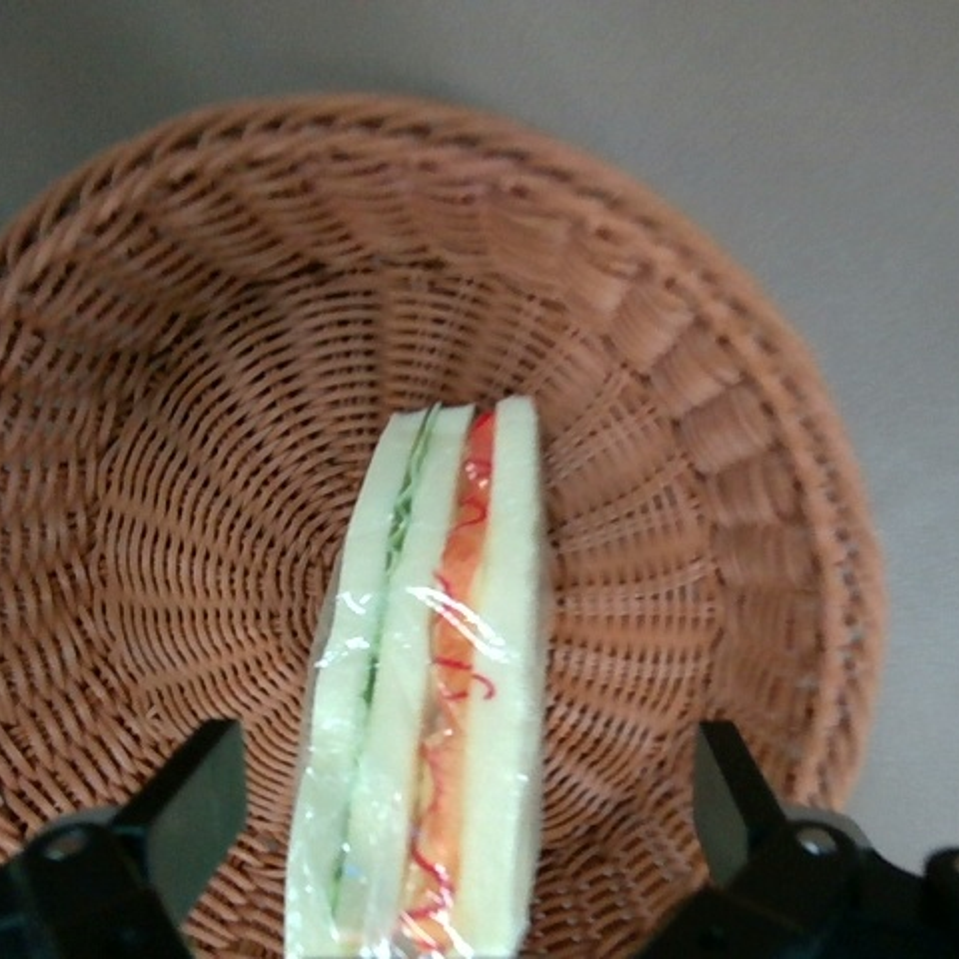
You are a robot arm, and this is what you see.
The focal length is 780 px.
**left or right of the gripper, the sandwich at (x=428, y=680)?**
left

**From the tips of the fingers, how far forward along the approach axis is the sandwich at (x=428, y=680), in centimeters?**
1.5 centimeters

